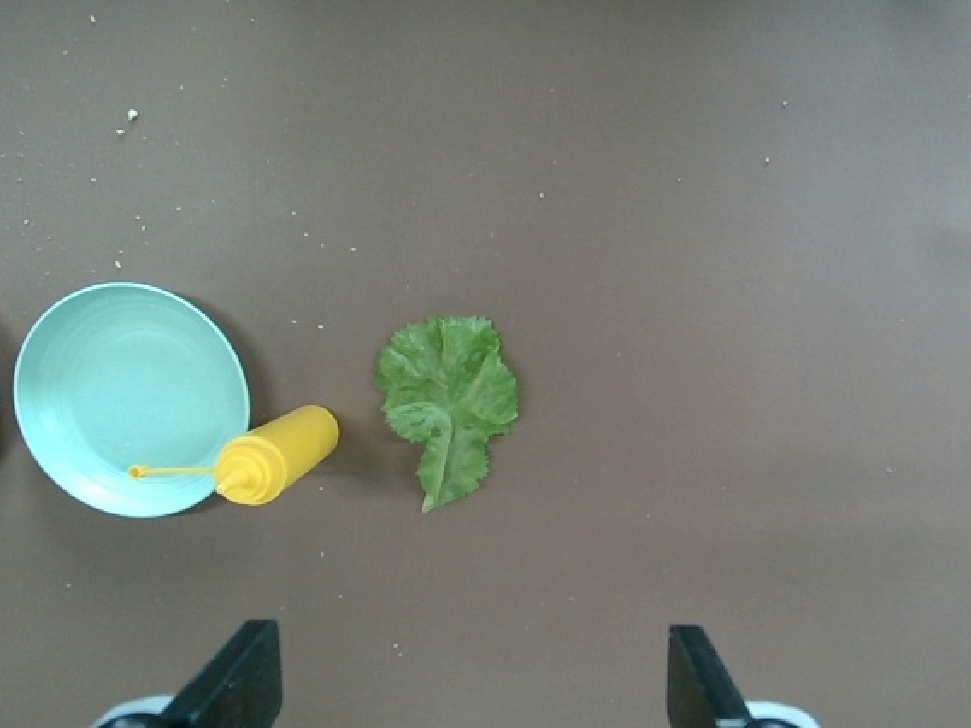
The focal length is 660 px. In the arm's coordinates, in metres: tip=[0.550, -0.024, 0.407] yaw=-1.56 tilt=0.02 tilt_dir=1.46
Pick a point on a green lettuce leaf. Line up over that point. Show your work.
Green lettuce leaf: at (445, 383)
Where the gripper would land: (518, 415)
Offset right in the image ≈ -0.062 m
Offset up in the image ≈ 0.029 m
Image right, in the arm's axes = (cos(yaw), sin(yaw)) = (cos(-1.56), sin(-1.56)) = (0.011, -1.000)
Image up, in the arm's axes = (-sin(yaw), cos(yaw)) = (1.000, 0.011)
Move = offset right × image right + offset up × image up = -0.062 × (0.011, -1.000) + 0.029 × (1.000, 0.011) = (0.028, 0.062) m
New position = tip + move = (0.550, -0.024) + (0.028, 0.062) = (0.578, 0.038) m
Length of the move = √(0.028² + 0.062²) = 0.068 m
Lined up already (within 0.02 m)? 0.068 ≥ 0.02, so no
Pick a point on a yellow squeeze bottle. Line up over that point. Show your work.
Yellow squeeze bottle: at (264, 460)
Where the gripper would land: (518, 415)
Offset right in the image ≈ -0.162 m
Offset up in the image ≈ -0.008 m
Image right, in the arm's axes = (cos(yaw), sin(yaw)) = (cos(-1.56), sin(-1.56)) = (0.011, -1.000)
Image up, in the arm's axes = (-sin(yaw), cos(yaw)) = (1.000, 0.011)
Move = offset right × image right + offset up × image up = -0.162 × (0.011, -1.000) + (-0.008) × (1.000, 0.011) = (-0.010, 0.162) m
New position = tip + move = (0.550, -0.024) + (-0.010, 0.162) = (0.540, 0.138) m
Length of the move = √((-0.010)² + 0.162²) = 0.162 m
Lined up already (within 0.02 m)? 0.162 ≥ 0.02, so no
